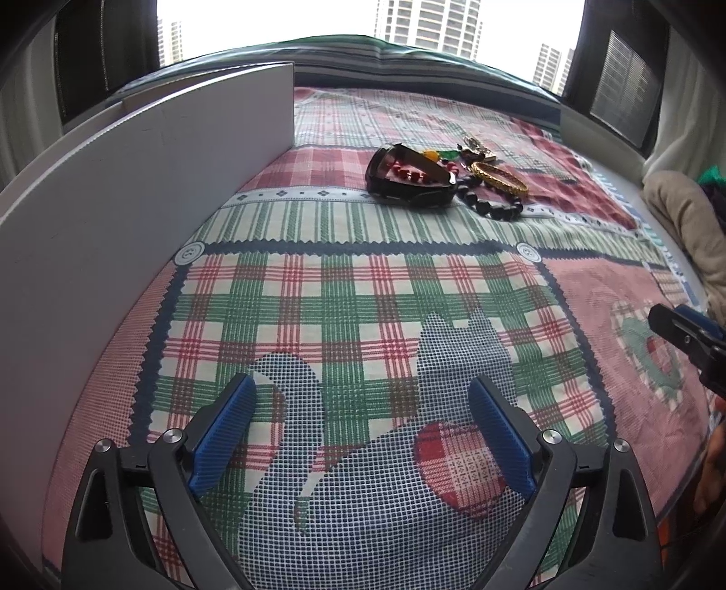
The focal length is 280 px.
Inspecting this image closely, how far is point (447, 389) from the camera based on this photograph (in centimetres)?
11.8

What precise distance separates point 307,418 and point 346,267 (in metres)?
0.088

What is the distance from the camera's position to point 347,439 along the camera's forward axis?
0.102 m

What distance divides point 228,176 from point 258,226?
2.39 inches

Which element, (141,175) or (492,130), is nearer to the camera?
(141,175)

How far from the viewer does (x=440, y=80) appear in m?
0.459

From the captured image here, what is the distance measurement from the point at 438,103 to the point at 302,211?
1.597 ft

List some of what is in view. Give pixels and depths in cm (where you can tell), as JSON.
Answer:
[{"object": "dark tray", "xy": [411, 177], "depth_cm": 23.2}, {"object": "gold bangle", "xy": [499, 177]}, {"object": "white board", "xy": [136, 204], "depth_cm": 11.2}, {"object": "black bead bracelet", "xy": [488, 208]}, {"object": "plaid cloth", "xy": [345, 295], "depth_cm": 14.8}]

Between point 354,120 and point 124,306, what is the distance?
37.4 centimetres

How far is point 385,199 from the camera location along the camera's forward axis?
210 mm

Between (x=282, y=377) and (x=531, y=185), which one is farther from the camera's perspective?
(x=531, y=185)

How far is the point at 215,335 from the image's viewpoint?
0.125 meters

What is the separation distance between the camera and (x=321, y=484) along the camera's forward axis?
0.297 feet

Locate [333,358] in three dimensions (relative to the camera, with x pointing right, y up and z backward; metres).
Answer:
(-0.012, -0.026, -0.126)

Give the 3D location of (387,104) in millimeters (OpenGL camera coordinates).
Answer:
(50, 362, -424)

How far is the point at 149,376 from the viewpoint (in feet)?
0.346

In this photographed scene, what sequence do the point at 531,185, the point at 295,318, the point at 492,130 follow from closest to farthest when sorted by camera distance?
the point at 295,318, the point at 531,185, the point at 492,130

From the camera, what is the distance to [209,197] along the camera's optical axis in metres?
0.176
